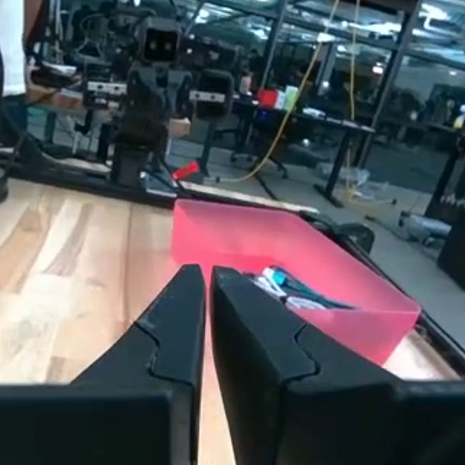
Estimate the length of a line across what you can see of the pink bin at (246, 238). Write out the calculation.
Physical span ≈ 28.1 cm
Edges: (175, 208), (412, 328)
Span in pixels = sqrt((412 - 175)^2 + (328 - 208)^2) = 266 px
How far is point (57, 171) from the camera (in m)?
0.757
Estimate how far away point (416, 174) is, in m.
4.816
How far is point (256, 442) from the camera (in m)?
0.073
